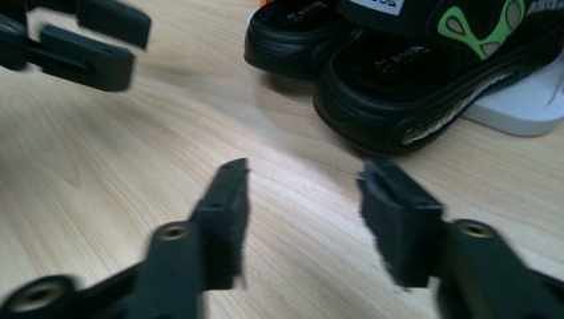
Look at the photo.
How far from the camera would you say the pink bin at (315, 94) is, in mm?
Not in view

Say which is more distant from the camera: pixel (84, 201) or the sandals at (426, 80).
Pixel (84, 201)

